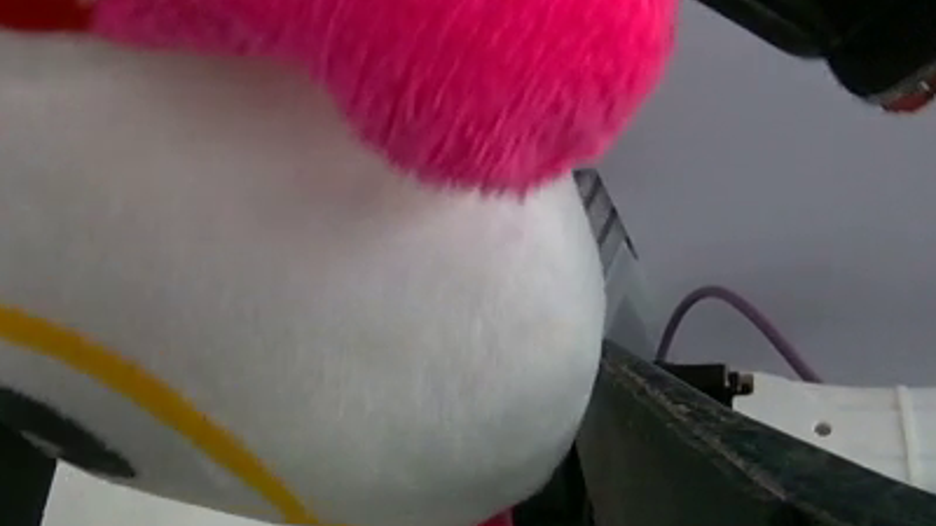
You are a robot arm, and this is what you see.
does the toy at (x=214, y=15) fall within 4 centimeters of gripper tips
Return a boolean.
false

